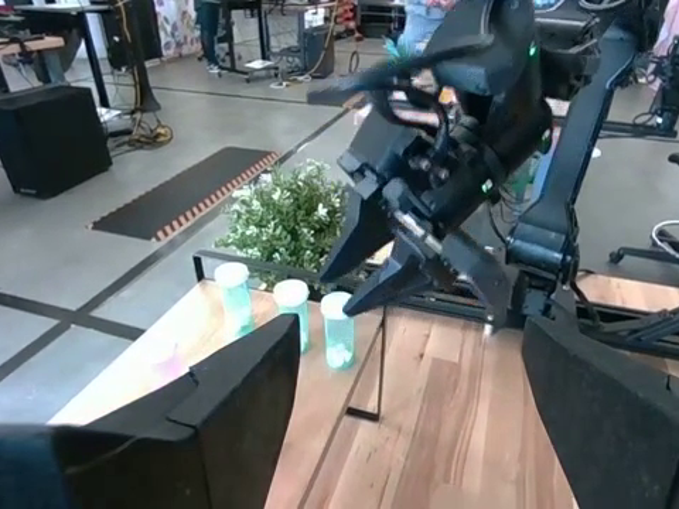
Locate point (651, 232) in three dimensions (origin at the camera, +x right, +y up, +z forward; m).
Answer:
(1.722, 0.122, 2.375)

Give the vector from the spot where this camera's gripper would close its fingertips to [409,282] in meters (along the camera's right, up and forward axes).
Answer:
(0.029, 0.001, 0.207)

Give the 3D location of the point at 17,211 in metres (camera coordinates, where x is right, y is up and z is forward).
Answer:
(-1.974, 0.265, 2.986)

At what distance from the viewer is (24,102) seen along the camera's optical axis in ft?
9.690

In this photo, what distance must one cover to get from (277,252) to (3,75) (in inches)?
157.52

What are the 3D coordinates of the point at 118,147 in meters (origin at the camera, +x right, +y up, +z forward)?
(-1.805, 0.876, 3.919)

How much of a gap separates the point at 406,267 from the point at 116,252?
100.04 inches

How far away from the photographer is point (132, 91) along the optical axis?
4.650 metres

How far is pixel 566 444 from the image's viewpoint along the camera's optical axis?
0.084m

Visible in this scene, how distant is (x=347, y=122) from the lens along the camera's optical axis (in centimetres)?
439.6

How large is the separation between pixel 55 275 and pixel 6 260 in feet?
1.148

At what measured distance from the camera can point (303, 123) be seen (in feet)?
14.652

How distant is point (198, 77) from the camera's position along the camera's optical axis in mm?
5873

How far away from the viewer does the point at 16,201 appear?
3.105m

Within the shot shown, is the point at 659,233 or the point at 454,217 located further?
the point at 659,233

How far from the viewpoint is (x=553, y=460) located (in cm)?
45.2

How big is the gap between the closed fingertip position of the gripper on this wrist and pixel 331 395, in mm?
261

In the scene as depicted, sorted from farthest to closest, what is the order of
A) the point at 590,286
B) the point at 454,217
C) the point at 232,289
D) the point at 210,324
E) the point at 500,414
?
the point at 590,286 > the point at 500,414 > the point at 210,324 > the point at 232,289 > the point at 454,217

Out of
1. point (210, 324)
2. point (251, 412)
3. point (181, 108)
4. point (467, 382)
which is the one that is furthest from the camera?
point (181, 108)

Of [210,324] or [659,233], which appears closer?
[210,324]

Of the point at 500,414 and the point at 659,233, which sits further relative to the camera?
the point at 659,233

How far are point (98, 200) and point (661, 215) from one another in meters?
3.519

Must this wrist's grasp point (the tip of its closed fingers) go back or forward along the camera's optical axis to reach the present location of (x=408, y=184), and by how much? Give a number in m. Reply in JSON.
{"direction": "forward", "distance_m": 0.184}

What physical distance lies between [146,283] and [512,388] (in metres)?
2.080

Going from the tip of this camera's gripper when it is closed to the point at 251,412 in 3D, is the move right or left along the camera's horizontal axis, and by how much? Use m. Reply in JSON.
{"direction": "left", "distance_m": 0.034}

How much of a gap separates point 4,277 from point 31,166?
38.28 inches

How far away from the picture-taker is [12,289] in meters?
2.275
